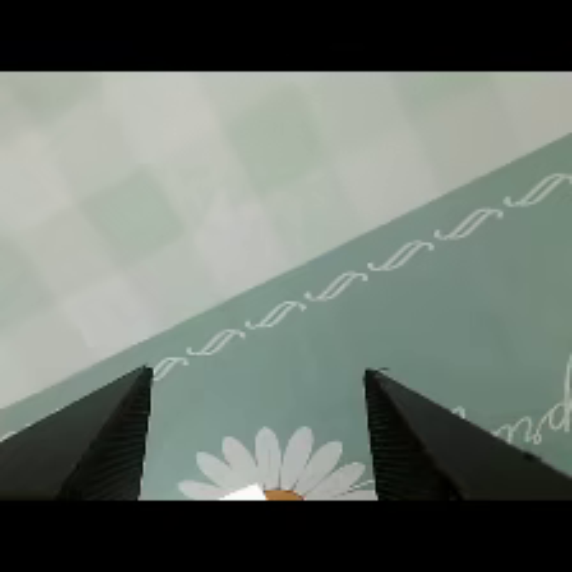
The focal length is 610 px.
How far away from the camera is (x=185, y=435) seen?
0.337m

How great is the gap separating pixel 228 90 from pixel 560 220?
6.52 inches

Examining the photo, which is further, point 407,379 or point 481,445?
point 407,379

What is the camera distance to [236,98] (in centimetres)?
27.4

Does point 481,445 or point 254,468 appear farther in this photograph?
point 254,468

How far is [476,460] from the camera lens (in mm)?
80

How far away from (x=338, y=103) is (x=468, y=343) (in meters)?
0.136

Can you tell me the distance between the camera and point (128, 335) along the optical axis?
318 millimetres

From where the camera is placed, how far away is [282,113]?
10.87 inches

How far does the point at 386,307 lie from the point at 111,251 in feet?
0.458

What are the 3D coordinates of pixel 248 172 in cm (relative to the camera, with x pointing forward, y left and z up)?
(28.6, 0.8, 5.8)

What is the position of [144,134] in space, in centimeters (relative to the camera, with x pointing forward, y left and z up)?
(28.1, 5.6, 7.4)

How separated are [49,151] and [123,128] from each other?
0.122ft

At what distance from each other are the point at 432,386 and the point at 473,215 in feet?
0.301

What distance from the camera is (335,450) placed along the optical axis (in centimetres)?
33.6

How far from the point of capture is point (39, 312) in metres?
0.316

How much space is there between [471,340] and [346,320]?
0.064 metres

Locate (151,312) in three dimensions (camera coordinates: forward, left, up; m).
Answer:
(0.314, 0.058, -0.009)

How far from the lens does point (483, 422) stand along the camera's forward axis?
1.071 feet

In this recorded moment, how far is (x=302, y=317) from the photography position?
31.1cm
